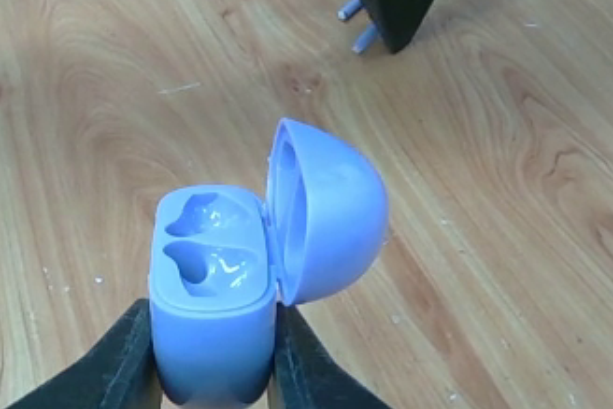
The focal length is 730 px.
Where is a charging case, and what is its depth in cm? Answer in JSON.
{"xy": [236, 253], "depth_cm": 12.0}
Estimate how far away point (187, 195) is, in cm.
13.8
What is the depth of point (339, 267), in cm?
11.0
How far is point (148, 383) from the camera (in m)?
0.118
